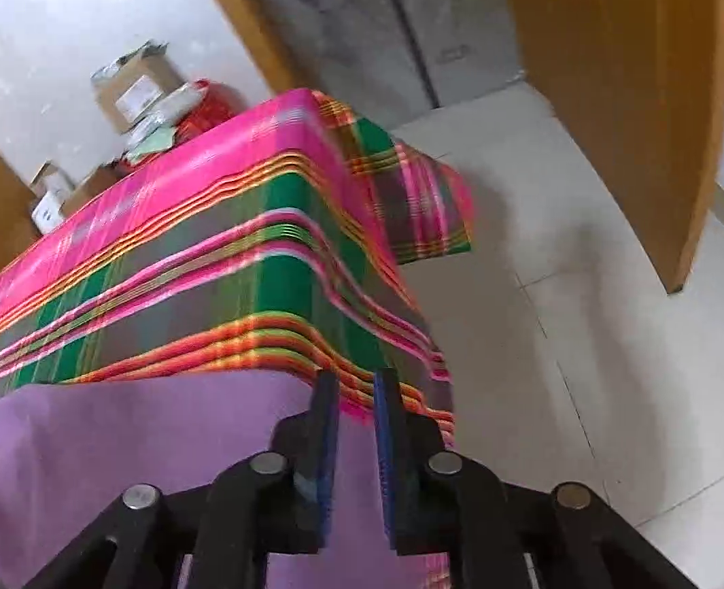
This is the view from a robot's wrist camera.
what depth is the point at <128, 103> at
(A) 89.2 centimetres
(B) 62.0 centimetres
(A)
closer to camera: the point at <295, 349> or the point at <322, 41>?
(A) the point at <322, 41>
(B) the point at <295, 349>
(B)
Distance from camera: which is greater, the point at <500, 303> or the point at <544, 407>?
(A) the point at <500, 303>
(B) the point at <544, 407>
(A)
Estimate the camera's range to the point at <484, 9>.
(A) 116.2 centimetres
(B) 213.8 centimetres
(A)
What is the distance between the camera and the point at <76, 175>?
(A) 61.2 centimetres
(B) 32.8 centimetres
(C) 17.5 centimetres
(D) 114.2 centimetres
(D)
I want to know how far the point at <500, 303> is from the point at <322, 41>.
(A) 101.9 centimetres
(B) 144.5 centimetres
(A)
